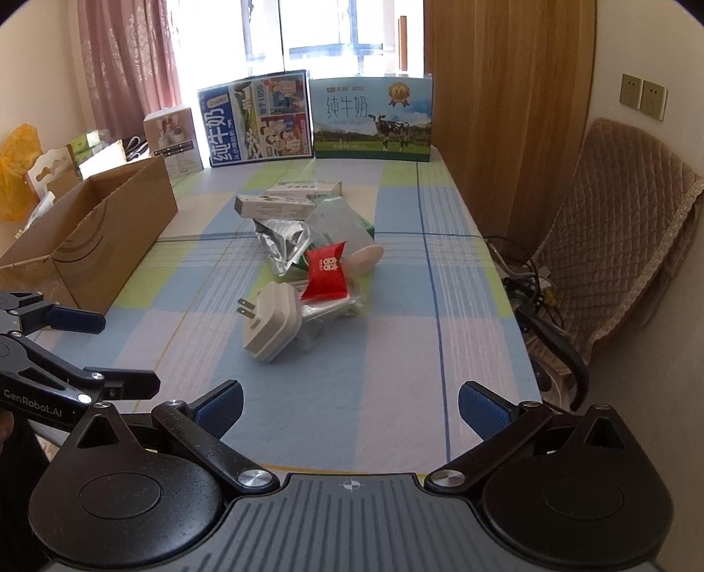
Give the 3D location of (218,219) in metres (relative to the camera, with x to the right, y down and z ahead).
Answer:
(-0.235, -0.151, 0.544)

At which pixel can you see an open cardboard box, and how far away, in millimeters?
(93,233), 338 millimeters

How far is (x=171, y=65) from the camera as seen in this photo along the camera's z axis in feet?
3.896

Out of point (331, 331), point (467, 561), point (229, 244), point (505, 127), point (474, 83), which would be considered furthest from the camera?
point (505, 127)

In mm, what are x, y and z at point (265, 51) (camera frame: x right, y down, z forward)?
(-460, -1370, 1352)

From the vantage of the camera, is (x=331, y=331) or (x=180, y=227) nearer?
(x=331, y=331)

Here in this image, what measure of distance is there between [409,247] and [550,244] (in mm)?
651

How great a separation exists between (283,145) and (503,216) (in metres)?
0.672

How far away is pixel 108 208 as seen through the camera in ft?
1.206

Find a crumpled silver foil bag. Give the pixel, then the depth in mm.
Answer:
(284, 242), 417 mm

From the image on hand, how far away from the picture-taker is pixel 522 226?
931mm

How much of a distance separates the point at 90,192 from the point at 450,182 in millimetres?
757

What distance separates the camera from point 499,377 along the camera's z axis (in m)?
0.282

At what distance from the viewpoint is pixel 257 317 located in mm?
289

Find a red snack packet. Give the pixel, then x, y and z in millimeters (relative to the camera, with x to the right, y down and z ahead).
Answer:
(326, 273), at (-23, -30, 320)

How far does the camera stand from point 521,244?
3.195 feet

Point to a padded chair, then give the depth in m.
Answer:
[616,229], 0.548 m

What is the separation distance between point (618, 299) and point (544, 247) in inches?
14.87

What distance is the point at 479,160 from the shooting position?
0.804 metres

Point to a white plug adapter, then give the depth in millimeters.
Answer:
(273, 326), 281 millimeters

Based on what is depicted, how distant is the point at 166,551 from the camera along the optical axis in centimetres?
3.3

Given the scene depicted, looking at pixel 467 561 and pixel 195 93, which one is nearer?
pixel 467 561
